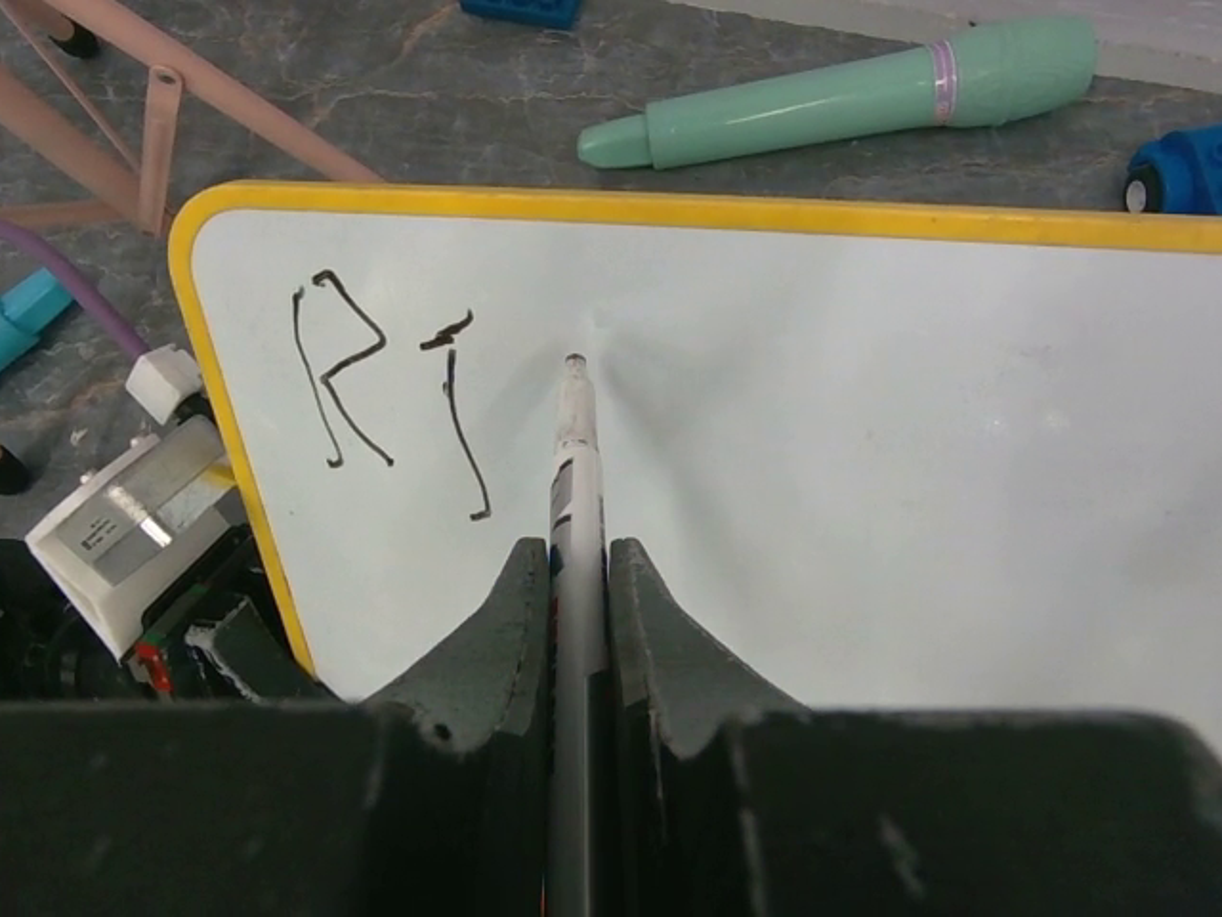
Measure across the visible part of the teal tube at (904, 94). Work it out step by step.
Physical size ≈ 23.0 cm
Endpoints: (595, 166), (1094, 51)
Size in pixels = sqrt((1094 - 595)^2 + (166 - 51)^2) = 512 px
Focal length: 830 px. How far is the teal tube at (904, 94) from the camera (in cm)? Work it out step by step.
Distance = focal length * physical size / size in pixels = 830 * 23.0 / 512 = 37.3 cm
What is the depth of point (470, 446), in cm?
21.7
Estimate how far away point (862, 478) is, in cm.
19.4
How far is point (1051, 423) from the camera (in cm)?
17.5
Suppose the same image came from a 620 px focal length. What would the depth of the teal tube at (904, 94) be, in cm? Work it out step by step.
Distance = focal length * physical size / size in pixels = 620 * 23.0 / 512 = 27.9 cm
